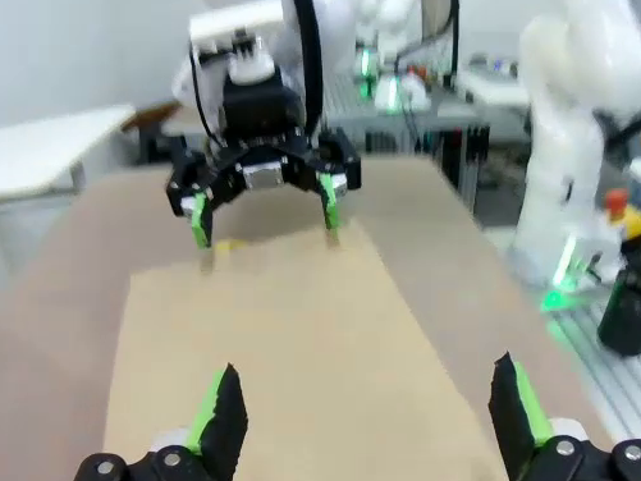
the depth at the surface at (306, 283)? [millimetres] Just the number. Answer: 299
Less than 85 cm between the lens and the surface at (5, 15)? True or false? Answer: False
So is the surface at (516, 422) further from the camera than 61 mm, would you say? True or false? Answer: True
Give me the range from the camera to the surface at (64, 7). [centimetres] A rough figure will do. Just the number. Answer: 203
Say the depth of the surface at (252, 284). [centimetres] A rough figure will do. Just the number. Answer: 31
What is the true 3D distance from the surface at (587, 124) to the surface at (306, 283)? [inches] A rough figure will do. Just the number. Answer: 20
